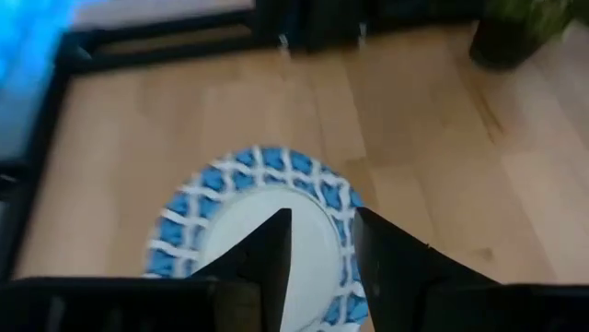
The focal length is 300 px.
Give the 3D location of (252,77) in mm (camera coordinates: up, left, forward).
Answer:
(120, 59, 392)

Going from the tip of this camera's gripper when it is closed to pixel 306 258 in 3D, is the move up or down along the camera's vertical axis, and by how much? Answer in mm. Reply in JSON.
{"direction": "down", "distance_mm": 63}

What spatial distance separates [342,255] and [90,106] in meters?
0.377

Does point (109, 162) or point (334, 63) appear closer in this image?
point (109, 162)

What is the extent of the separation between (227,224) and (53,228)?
199 millimetres

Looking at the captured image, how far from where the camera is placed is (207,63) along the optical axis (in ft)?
1.348

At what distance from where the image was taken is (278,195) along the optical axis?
296 millimetres

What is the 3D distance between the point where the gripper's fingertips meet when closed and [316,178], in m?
0.184

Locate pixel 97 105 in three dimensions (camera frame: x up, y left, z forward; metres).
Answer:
(0.084, 0.267, 0.393)

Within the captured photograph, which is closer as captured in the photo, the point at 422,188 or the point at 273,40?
the point at 422,188

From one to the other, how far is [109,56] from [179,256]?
32.0 centimetres

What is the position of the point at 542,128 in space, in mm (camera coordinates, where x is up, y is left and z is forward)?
(45, -273, 328)

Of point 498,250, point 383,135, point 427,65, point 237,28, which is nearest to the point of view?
point 498,250

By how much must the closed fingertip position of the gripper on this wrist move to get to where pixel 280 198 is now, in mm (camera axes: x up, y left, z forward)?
(-11, 27, 186)

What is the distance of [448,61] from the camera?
0.380 metres

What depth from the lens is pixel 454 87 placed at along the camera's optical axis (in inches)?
14.22

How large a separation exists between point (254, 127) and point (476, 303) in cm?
33.2

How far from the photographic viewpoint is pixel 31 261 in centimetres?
30.7

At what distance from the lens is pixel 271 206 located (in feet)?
0.976

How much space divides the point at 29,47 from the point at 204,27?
0.259 metres

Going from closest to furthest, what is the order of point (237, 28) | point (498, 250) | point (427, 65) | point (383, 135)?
point (498, 250) < point (383, 135) < point (427, 65) < point (237, 28)

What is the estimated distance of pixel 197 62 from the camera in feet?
1.356

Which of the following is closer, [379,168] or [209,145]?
[379,168]

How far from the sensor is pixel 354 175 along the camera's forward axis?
322mm

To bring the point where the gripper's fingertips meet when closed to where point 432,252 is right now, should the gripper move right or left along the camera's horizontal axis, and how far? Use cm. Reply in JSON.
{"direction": "right", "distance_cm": 2.2}

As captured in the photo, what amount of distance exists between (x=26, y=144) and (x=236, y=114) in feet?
0.816

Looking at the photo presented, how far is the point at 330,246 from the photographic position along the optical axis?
27.1 cm
